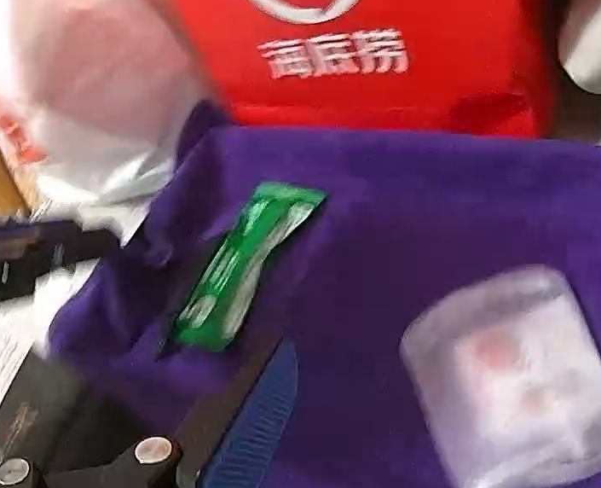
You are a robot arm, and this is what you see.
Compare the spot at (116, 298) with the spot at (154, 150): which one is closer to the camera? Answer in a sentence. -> In the comparison between the spot at (116, 298) and the spot at (154, 150), the closer to the camera is the spot at (116, 298).
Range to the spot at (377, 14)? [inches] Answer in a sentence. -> The spot at (377, 14) is at a depth of 10.1 inches.
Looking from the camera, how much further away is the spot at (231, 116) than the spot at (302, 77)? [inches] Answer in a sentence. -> The difference in camera distance, the spot at (231, 116) minus the spot at (302, 77), is 3.0 inches.
